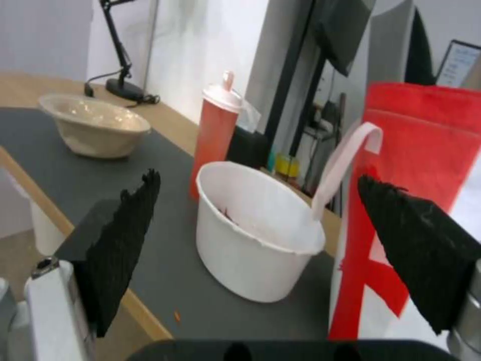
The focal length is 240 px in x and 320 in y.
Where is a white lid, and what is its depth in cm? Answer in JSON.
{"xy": [219, 94], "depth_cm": 47.2}
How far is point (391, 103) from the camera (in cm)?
25.4
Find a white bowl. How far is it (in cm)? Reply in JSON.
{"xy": [99, 129], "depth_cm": 47.9}
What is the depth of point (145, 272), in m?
0.36
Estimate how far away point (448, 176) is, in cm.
20.1
